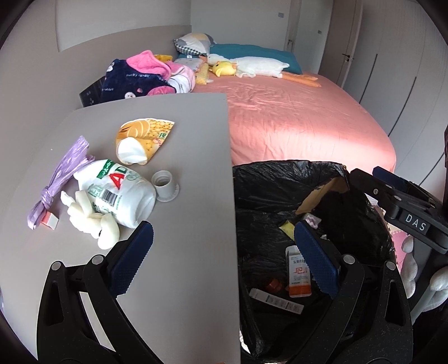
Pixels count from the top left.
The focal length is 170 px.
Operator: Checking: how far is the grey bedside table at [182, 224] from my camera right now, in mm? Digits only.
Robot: 177
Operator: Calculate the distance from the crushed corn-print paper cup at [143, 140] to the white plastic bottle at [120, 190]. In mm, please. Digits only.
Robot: 82
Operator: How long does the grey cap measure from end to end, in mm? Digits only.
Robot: 37
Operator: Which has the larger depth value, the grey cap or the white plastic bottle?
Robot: grey cap
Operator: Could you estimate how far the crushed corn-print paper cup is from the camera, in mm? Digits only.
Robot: 206
